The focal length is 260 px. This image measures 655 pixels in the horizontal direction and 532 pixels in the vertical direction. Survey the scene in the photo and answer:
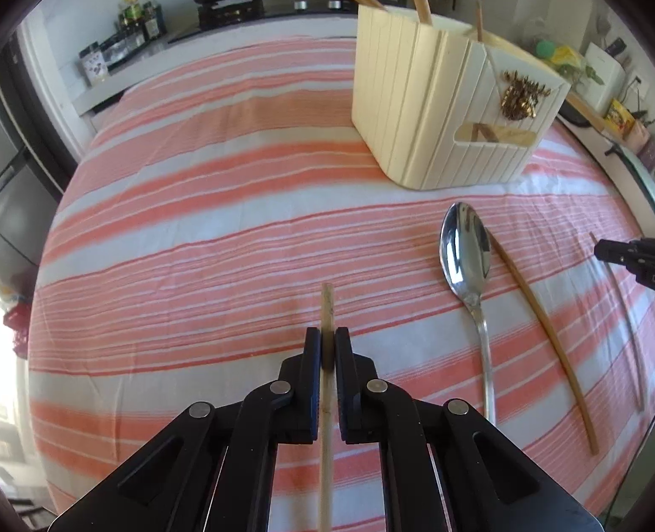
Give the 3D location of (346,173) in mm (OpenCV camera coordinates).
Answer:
(15, -71, 191)

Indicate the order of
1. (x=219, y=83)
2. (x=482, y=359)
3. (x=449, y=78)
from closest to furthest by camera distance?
(x=449, y=78) → (x=482, y=359) → (x=219, y=83)

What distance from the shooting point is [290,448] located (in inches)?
4.25

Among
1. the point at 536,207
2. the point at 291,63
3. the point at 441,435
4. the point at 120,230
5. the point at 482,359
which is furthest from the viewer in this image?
the point at 291,63

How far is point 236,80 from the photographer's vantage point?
285mm

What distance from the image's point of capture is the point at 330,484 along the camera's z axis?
98 millimetres

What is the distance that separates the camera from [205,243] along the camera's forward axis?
6.32 inches

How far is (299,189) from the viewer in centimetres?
18.2

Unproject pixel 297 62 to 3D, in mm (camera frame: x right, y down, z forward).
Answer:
(-46, -318, 316)

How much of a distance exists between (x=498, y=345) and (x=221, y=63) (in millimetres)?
547

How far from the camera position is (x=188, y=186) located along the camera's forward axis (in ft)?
0.603

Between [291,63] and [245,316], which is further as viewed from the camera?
[291,63]

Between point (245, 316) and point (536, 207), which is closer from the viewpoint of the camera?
point (245, 316)

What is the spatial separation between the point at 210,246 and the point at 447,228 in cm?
15.2

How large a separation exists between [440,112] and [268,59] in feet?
1.199

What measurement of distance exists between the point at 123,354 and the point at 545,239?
1.112 feet

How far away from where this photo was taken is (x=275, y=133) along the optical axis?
213 mm

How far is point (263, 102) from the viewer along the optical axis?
0.803ft

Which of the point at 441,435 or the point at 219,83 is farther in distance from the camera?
the point at 219,83

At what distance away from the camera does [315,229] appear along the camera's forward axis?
16.7 centimetres

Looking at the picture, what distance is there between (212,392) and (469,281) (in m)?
0.162

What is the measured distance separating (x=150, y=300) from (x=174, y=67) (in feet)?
1.739

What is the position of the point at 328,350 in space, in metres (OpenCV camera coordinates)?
(0.001, 0.040, 0.119)
